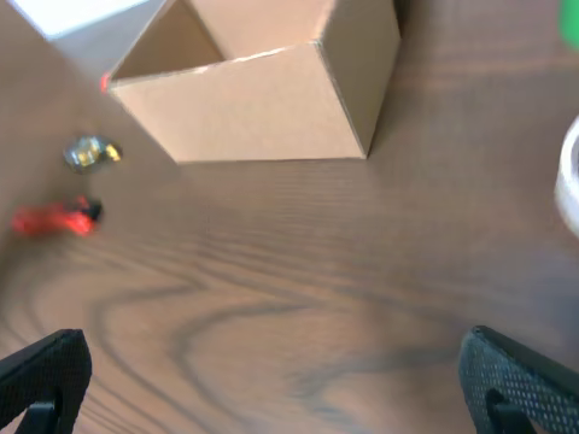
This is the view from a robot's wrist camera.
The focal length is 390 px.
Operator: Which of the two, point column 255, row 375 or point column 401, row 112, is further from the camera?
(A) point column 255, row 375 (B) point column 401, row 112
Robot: B
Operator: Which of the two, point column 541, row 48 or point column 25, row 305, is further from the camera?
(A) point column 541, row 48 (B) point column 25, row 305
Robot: B
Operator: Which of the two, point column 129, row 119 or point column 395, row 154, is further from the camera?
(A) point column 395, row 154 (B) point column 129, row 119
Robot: B
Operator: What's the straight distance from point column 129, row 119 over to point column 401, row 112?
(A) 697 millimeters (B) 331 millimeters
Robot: B
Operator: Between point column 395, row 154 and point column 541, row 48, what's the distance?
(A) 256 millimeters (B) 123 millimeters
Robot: B
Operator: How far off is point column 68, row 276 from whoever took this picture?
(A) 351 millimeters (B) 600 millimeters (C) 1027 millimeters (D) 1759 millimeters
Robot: A
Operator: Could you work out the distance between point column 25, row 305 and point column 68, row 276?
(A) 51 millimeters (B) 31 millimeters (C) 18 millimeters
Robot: A
